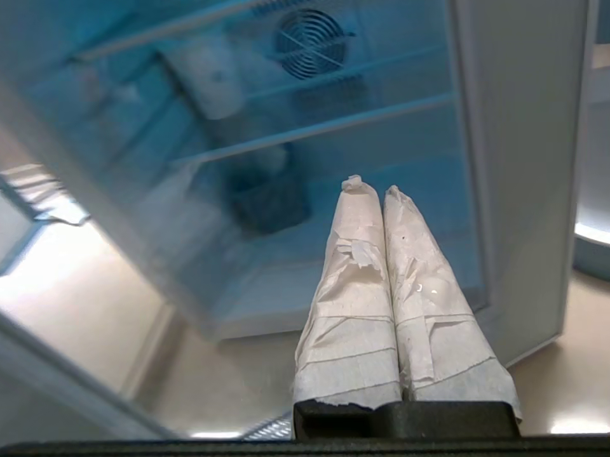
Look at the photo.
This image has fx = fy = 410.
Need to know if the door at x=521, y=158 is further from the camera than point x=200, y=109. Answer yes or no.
No

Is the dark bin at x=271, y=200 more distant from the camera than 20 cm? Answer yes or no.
Yes

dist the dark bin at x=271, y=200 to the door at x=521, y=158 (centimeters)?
33.1 cm

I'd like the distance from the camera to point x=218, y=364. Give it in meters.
0.491 m

